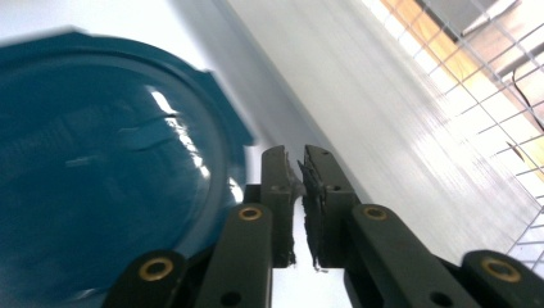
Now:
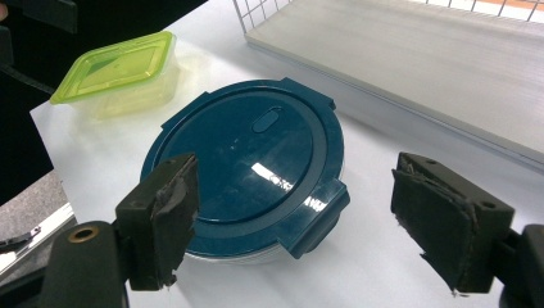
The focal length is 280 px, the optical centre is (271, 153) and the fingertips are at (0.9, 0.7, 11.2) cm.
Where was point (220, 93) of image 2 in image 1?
[102, 44]
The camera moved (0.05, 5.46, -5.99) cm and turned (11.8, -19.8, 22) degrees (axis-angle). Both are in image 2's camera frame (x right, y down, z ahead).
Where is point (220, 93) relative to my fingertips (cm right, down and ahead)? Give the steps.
Match in image 1: (102, 44)
Lens distortion: small
With the camera's turn undone = (102, 44) rotated by (-11.8, 19.8, -22) degrees = (204, 157)
Parallax in y = 157 - 93 = 64 px
Pixels from centre = 157 - 153 = 4 px
Depth = (focal length * move down - pixels from centre * move ahead) / parallax = (280 * 5.46 - 4 * (-5.99)) / 64 = (1528.8 - (-23.96)) / 64 = 1552.76 / 64 = 24.3 cm
Right of the camera = (x - centre x) * depth / focal length = (220 - 271) * 24.3 / 280 = -4.4 cm
Down from the camera = (y - centre y) * depth / focal length = (93 - 153) * 24.3 / 280 = -5.2 cm
From the fingertips = (right, down, depth) - fingertips = (-4.4, -5.2, 24.3) - (0.9, 0.7, 11.2) = (-5.3, -5.9, 13.1) cm
Between the fingers? no
